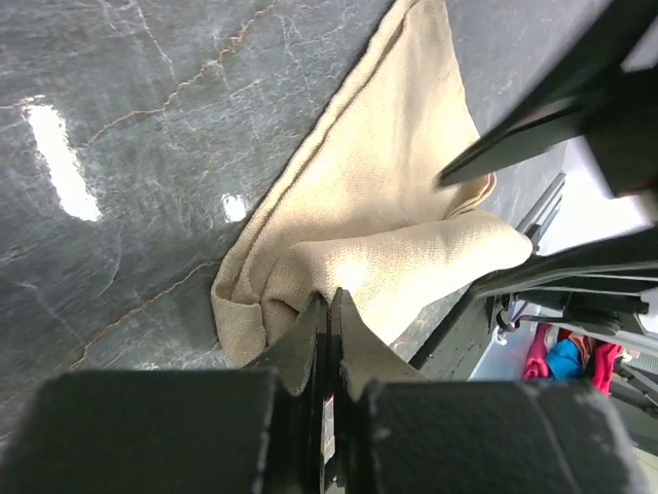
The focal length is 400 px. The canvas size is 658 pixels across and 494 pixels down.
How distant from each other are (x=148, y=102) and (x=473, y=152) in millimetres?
147

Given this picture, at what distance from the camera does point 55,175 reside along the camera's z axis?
0.309ft

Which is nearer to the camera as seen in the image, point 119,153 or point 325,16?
point 119,153

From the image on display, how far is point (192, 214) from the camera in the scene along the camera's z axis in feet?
0.42

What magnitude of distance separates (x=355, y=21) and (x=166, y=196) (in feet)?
0.36

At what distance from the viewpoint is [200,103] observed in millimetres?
120

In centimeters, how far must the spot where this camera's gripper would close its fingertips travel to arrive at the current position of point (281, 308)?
1.9

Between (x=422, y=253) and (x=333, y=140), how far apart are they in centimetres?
6.8

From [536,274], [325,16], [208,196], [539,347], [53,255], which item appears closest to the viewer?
[53,255]

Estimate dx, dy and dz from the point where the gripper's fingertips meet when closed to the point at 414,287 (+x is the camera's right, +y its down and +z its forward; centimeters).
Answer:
(3.9, -0.1, 3.8)

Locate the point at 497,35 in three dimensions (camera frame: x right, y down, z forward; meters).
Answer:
(0.120, -0.158, 0.296)

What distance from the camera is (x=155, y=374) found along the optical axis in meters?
0.04

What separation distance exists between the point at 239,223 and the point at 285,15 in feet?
0.24

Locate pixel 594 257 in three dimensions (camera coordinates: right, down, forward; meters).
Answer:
(0.103, 0.004, 0.158)

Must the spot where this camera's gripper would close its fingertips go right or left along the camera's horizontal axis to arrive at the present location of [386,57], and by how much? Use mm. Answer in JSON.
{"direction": "right", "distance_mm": 25}

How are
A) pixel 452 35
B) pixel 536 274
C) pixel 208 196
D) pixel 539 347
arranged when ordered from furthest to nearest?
pixel 539 347 → pixel 452 35 → pixel 536 274 → pixel 208 196

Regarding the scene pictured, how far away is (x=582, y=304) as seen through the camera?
0.46 m

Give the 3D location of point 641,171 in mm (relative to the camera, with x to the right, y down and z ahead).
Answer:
(137, -35, 179)

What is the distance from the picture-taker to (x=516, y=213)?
1.594 feet

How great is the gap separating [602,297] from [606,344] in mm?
497

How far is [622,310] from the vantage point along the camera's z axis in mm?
418

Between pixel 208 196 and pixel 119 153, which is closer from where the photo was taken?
pixel 119 153

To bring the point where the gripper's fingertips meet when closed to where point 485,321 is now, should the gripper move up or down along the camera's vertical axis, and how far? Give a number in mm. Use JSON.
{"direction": "down", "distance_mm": 67}

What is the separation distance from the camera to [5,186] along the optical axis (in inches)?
3.44

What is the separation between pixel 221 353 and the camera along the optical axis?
0.496 ft

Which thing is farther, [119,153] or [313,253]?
[313,253]

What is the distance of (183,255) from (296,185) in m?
0.05
